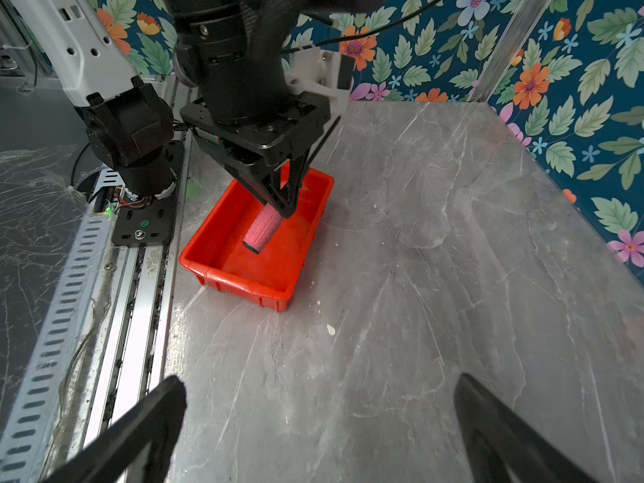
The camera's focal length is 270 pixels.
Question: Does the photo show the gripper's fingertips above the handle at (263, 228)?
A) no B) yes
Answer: A

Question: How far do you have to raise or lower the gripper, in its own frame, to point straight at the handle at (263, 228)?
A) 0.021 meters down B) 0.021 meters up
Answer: A

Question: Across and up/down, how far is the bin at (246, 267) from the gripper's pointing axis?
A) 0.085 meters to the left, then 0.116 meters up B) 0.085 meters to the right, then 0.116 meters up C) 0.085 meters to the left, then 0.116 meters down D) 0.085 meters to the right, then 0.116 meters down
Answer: C

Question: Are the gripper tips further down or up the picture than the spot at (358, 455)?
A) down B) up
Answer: B

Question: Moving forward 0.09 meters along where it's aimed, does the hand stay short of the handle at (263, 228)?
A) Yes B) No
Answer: A

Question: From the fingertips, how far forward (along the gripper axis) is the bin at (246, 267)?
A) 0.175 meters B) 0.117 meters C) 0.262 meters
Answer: C

